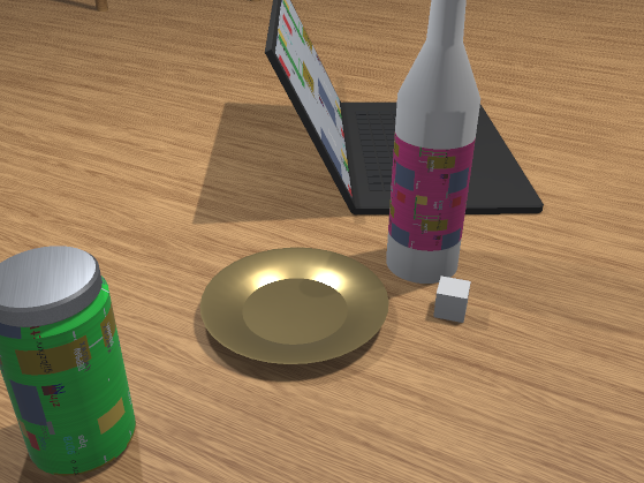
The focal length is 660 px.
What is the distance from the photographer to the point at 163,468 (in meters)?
0.485

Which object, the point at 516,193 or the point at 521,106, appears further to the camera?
the point at 521,106

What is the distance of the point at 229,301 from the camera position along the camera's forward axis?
2.081ft

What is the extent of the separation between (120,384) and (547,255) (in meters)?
0.470

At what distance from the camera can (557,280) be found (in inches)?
26.83

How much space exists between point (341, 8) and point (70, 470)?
1.408m

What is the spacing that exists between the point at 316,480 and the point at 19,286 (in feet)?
0.792

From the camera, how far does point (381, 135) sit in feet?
3.140

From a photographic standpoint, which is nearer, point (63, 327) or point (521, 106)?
point (63, 327)

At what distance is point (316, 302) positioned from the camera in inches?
25.29

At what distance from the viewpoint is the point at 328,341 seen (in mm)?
588

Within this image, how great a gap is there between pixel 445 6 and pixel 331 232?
29.4 cm

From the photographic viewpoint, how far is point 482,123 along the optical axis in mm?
998

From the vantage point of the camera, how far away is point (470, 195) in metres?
0.809

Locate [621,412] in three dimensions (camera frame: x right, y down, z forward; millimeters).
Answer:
(240, 137, 532)

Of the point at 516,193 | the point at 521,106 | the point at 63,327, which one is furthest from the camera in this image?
the point at 521,106

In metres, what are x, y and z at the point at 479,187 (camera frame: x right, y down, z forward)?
(0.198, -0.068, 0.827)

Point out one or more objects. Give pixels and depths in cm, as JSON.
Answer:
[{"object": "cube", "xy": [452, 299], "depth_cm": 61.4}, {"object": "jar", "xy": [60, 357], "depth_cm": 41.7}, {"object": "laptop", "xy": [371, 131], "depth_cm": 97.0}]
